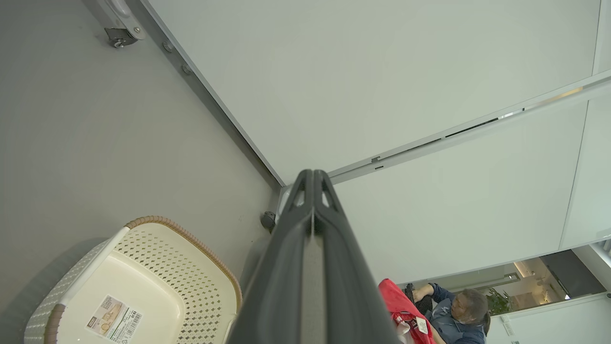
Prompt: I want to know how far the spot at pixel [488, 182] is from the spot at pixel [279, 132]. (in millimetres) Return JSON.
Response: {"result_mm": 890}

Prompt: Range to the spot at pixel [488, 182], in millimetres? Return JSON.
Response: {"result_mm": 965}

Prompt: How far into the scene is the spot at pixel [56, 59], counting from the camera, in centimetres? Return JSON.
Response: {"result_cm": 44.9}

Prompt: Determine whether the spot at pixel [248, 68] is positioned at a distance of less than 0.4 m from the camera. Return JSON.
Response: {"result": false}

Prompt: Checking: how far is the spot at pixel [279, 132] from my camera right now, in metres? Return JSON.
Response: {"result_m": 0.874}

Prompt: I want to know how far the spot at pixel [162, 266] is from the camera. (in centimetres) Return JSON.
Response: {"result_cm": 47.3}

